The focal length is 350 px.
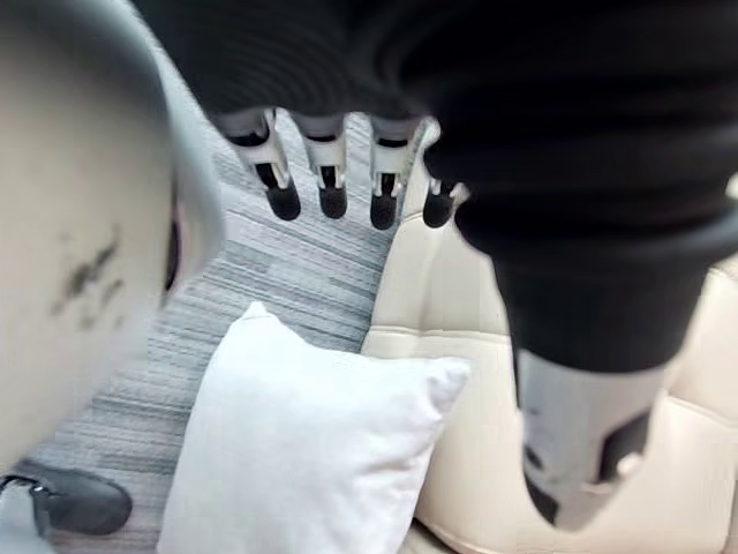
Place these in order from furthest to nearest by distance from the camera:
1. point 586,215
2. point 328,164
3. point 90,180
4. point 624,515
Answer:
point 624,515 → point 328,164 → point 90,180 → point 586,215

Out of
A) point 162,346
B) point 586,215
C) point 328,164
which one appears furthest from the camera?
point 162,346

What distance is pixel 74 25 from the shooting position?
2.47 inches

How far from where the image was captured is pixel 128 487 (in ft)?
1.433

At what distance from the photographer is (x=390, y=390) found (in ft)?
0.910

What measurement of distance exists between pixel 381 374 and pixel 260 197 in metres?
0.379

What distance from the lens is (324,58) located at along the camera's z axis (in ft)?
0.198

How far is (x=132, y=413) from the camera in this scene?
0.443 m

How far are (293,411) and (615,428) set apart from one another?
28.7 centimetres

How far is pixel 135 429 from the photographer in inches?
17.48

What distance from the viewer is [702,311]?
34.0 cm

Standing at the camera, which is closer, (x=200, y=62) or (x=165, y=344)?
(x=200, y=62)

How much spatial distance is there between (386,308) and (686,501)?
1.329 ft

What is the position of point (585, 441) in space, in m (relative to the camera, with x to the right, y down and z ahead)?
(0.039, 0.029, 0.066)

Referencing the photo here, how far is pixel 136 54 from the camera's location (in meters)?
0.076

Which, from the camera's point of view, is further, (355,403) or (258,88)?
(355,403)

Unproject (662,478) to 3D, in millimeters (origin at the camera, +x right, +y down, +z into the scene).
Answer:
(247, 165, 301)

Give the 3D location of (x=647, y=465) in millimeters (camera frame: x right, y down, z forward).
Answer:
(227, 150, 293)

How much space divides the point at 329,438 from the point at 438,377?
9.8cm

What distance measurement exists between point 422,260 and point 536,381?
46.6 cm

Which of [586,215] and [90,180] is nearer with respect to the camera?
[586,215]

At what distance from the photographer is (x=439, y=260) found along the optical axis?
47.4 cm

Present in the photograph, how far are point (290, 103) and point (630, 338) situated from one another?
0.261 feet
